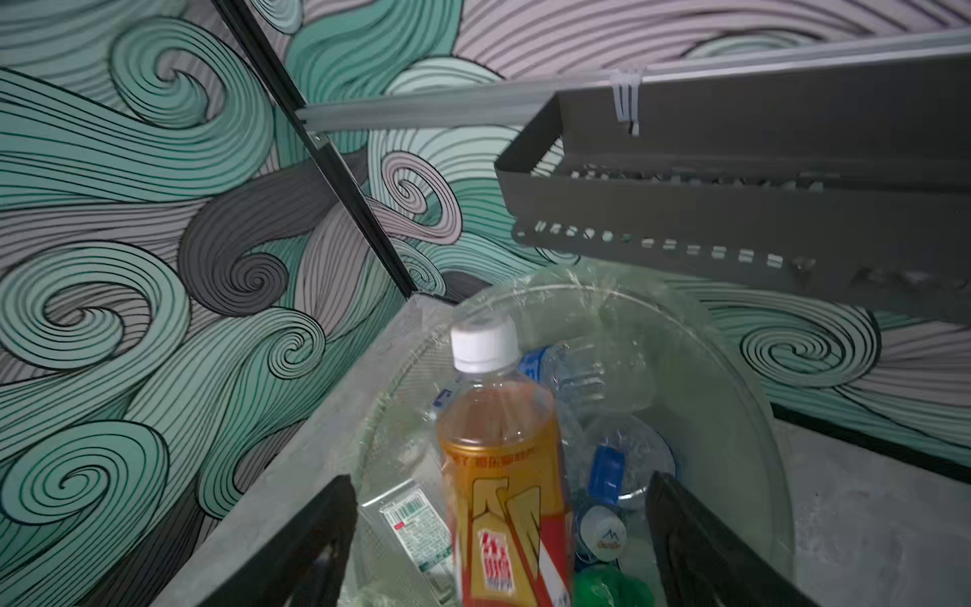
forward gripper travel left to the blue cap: 9.2 centimeters
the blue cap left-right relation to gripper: right
